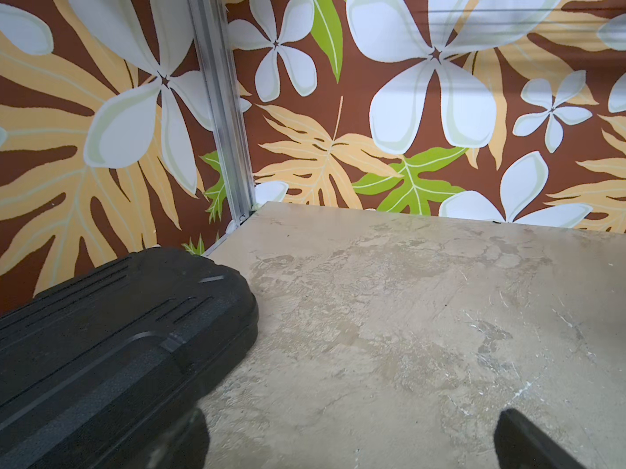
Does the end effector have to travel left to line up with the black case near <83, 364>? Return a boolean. True
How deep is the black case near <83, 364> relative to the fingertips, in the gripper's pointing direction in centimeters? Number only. 6.7
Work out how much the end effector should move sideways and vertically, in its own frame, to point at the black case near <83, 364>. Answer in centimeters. left 15.9 and down 4.1
